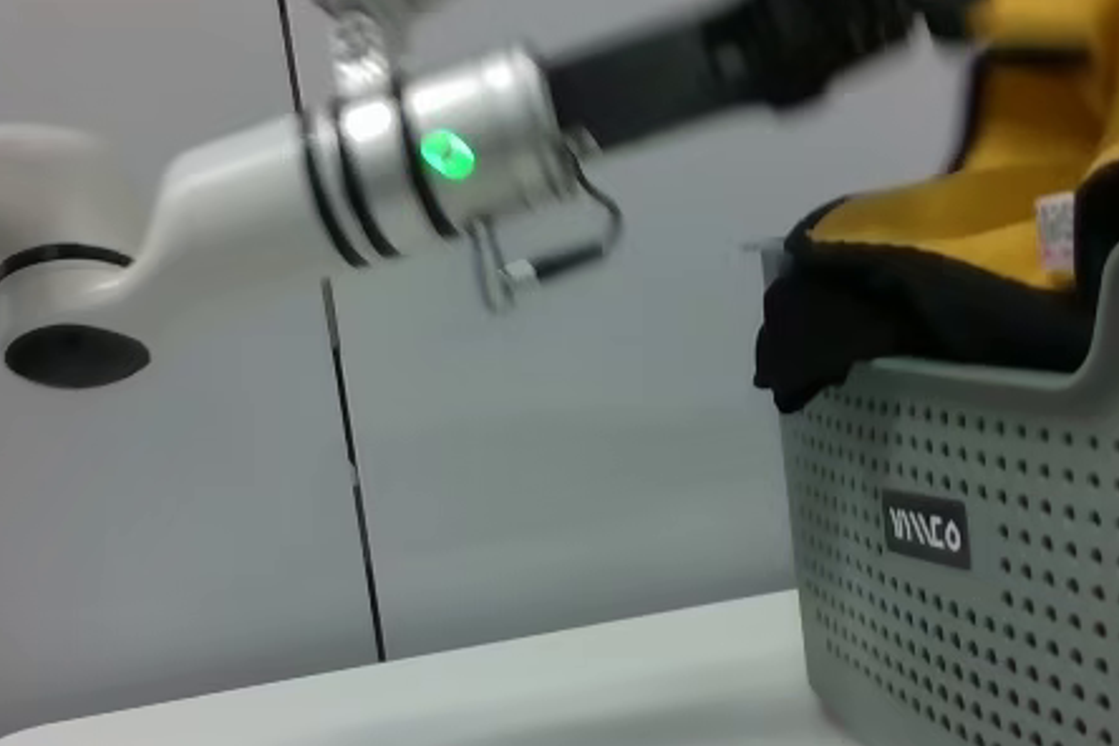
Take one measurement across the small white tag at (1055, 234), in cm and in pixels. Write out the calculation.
True size ≈ 2.4 cm
Edge pixels: (1055, 195), (1055, 273)
Size in pixels = 273 - 195 = 78 px
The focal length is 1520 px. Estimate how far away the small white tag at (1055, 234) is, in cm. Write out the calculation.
Distance = focal length · true size / size in pixels = 1520 · 2.4 / 78 = 46.8 cm
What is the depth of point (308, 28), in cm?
79.0
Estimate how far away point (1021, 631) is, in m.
0.456
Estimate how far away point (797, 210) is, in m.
0.854
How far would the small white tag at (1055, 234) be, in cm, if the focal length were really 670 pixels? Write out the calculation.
Distance = focal length · true size / size in pixels = 670 · 2.4 / 78 = 20.6 cm
